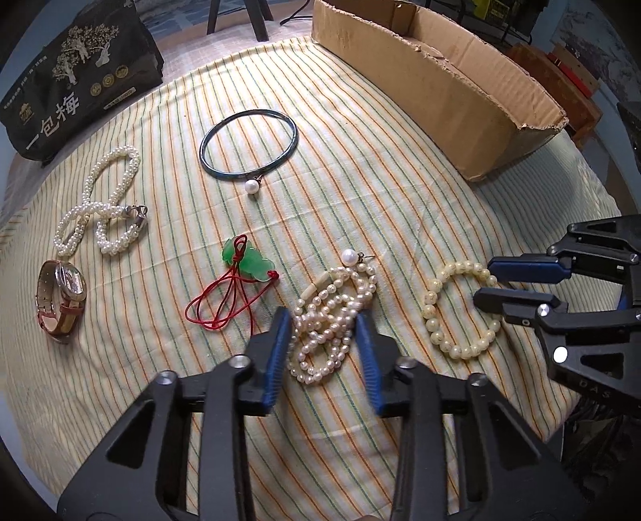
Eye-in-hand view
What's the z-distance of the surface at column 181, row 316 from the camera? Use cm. Around 11.5 centimetres.
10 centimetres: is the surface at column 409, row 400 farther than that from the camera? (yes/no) No.
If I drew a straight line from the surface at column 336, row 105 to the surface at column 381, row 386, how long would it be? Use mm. Around 189 millimetres.
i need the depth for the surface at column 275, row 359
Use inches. Around 3.1 inches.
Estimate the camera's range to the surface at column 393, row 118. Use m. Around 0.168 metres.
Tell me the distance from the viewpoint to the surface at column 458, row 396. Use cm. Around 6.1 centimetres.
